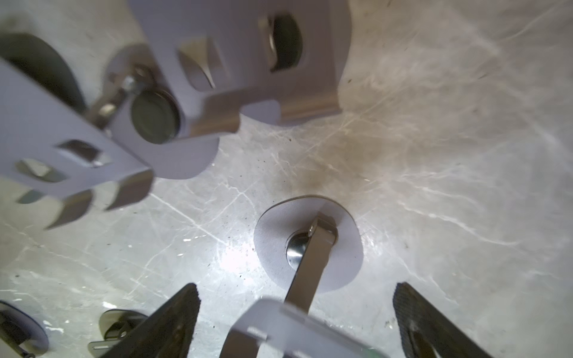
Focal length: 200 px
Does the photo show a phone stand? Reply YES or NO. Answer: YES
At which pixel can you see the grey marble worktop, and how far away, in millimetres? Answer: (434, 154), 126 mm
